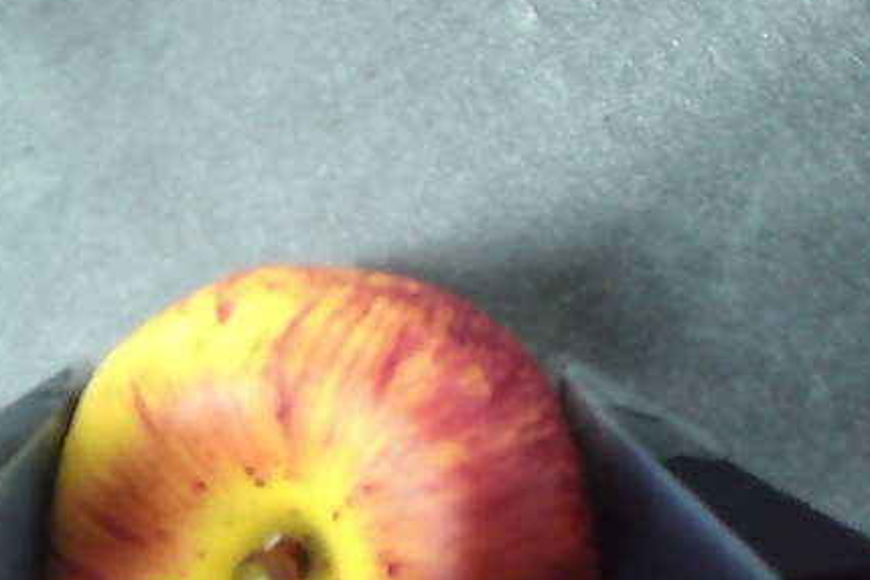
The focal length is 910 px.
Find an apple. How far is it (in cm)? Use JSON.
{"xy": [313, 447], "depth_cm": 9.4}
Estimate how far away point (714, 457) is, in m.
0.103
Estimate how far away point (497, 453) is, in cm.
9.3
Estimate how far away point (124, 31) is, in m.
0.174
